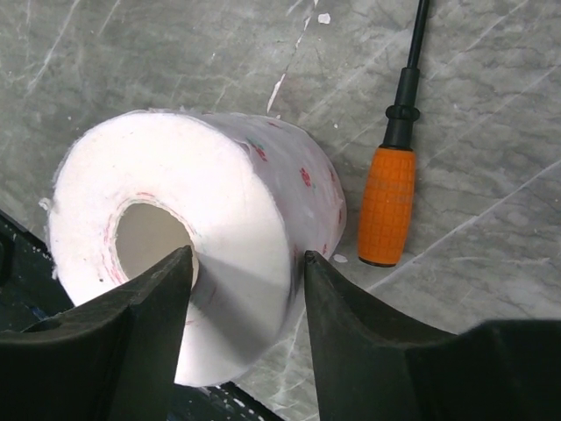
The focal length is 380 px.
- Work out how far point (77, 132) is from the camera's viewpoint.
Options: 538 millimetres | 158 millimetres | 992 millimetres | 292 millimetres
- 292 millimetres
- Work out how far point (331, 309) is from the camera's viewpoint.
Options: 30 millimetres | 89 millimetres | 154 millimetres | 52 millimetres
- 89 millimetres
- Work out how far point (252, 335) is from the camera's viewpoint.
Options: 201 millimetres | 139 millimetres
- 139 millimetres
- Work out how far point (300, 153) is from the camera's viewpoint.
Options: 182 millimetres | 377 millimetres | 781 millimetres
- 182 millimetres
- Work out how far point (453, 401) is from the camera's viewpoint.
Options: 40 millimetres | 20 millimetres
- 40 millimetres
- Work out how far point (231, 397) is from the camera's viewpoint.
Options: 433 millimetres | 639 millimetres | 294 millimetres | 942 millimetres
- 294 millimetres
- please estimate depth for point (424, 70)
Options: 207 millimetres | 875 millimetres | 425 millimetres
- 207 millimetres
